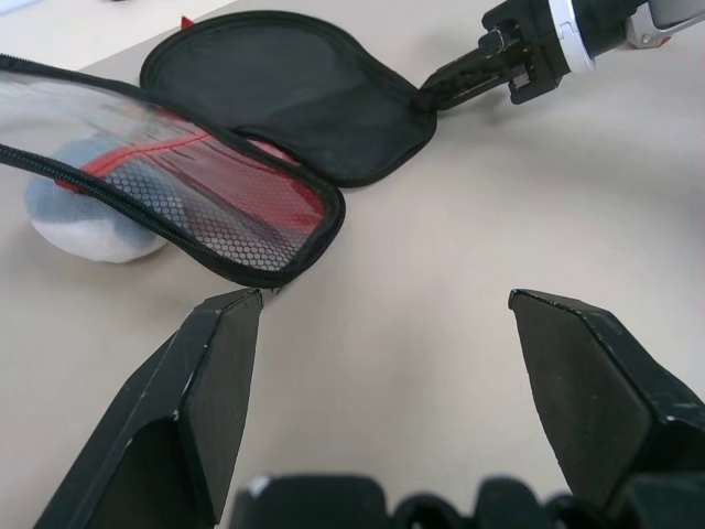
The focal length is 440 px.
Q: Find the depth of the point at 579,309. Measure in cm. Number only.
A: 7.8
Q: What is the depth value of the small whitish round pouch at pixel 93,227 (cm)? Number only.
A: 19.5
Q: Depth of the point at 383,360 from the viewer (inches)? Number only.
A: 7.9
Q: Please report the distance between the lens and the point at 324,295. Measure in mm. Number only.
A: 229
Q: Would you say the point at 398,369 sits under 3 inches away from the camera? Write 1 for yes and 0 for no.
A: 0
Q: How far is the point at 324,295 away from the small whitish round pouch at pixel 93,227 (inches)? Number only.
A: 4.5
